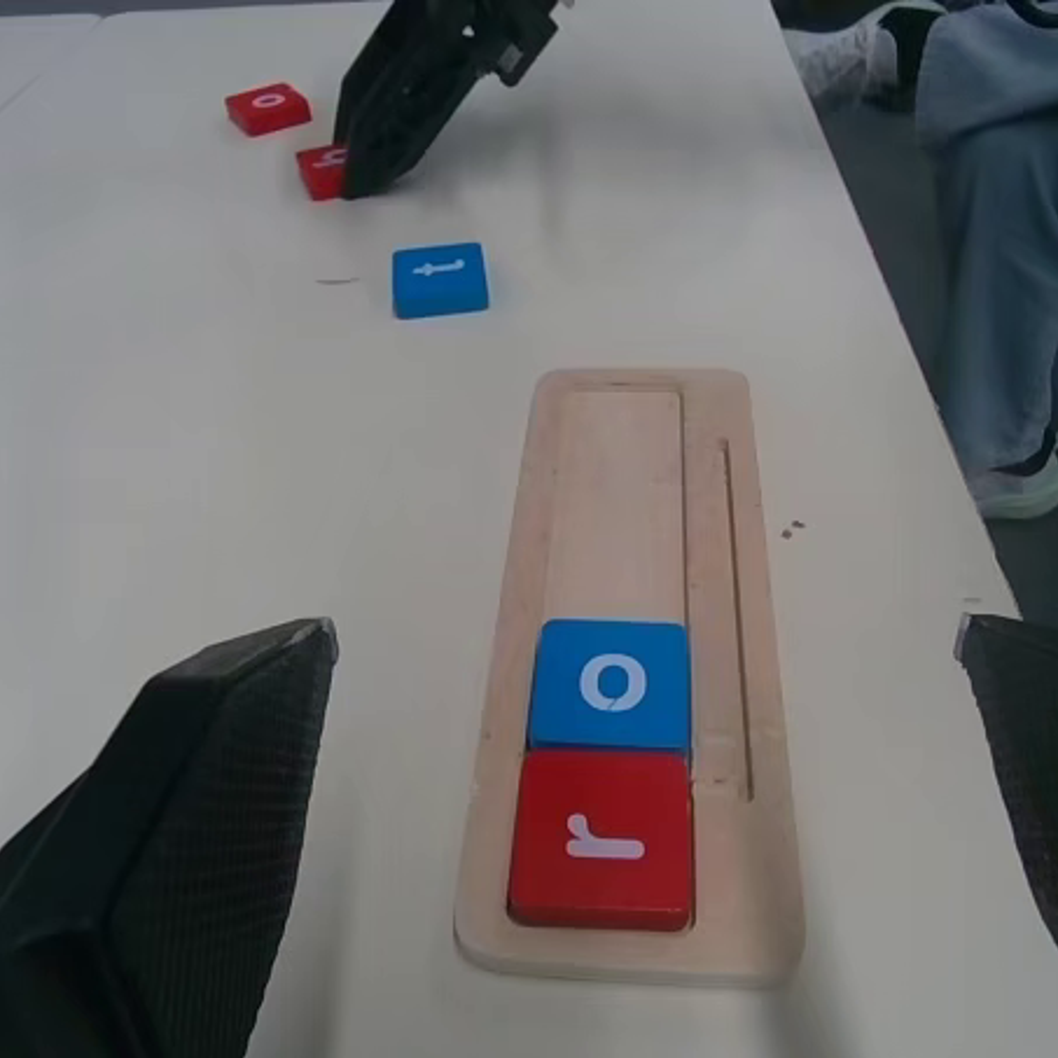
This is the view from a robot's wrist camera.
Input: Does the separate blue tile at x=608, y=678 fit in 7 cm of space side to side?
a: Yes
b: No
Output: a: Yes
Input: What depth would a depth sensor at the camera report for the separate blue tile at x=608, y=678?
a: 26.2 cm
b: 18.7 cm
Output: b: 18.7 cm
Input: Jaw opening for the pale wooden tray at x=638, y=489?
a: 2.8 cm
b: 6.0 cm
c: 12.9 cm
d: 27.8 cm
Output: b: 6.0 cm
